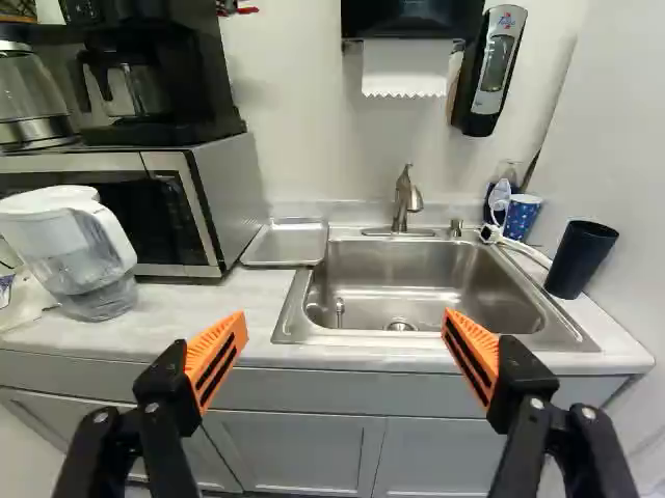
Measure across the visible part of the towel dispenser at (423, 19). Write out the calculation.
Actual size ≈ 28.6 cm
Edge pixels: (342, 19), (478, 19)
Size in the image = 478 − 342 = 136 px
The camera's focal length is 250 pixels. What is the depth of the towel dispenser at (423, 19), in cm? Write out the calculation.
Distance from the camera = focal length × actual size / size in the image = 250 × 28.6 / 136 = 52.6 cm
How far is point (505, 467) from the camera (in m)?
0.08
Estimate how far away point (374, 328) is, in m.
0.79
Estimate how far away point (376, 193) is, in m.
0.92
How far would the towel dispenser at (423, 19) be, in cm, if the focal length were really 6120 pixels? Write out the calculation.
Distance from the camera = focal length × actual size / size in the image = 6120 × 28.6 / 136 = 1287.0 cm
